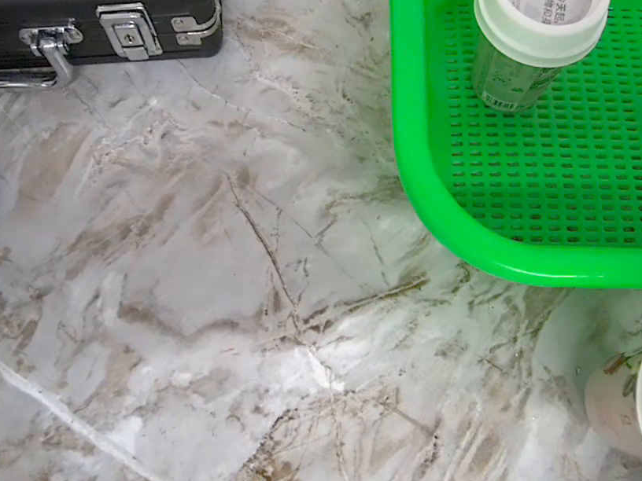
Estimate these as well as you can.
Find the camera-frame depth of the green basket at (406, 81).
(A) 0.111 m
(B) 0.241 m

(B)

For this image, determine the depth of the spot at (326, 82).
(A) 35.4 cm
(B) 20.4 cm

(A)

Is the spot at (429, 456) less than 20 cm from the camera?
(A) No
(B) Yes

(A)

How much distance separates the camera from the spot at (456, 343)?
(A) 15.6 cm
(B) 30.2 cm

(B)

